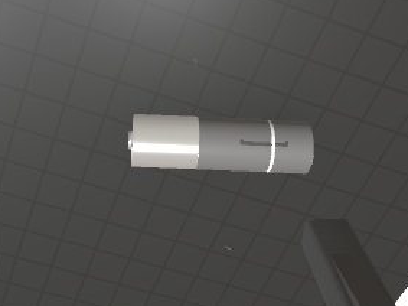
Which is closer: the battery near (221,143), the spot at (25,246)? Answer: The battery near (221,143)
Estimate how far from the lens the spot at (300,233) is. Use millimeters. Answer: 243 millimeters
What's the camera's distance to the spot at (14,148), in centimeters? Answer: 20.5 centimeters
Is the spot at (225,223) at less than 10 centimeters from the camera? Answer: No
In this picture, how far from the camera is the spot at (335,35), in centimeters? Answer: 19.4 centimeters
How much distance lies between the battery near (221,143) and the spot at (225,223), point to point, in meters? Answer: 0.057 meters
